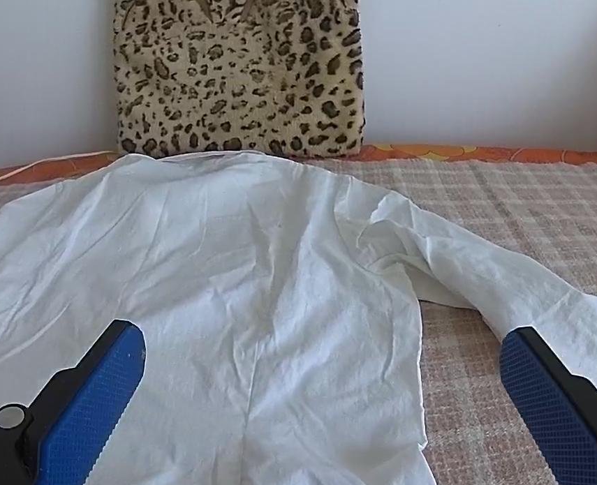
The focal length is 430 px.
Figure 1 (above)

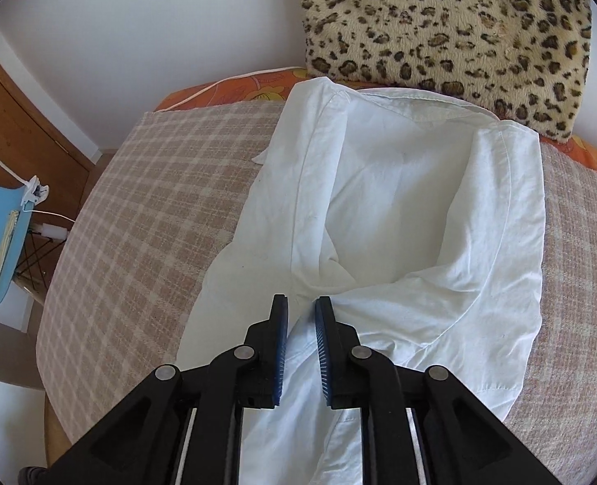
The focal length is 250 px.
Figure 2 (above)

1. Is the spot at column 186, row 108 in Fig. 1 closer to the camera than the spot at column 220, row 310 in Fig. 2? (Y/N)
N.
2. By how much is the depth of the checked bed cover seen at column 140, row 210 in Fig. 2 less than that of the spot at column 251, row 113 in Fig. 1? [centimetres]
30.6
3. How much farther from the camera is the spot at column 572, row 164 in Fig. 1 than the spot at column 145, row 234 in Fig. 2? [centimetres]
31.1
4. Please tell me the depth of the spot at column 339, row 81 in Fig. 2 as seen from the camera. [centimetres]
28.0
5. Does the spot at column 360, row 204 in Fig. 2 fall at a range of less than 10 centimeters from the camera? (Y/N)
N.
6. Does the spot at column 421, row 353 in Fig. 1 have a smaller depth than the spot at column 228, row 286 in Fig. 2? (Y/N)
N.
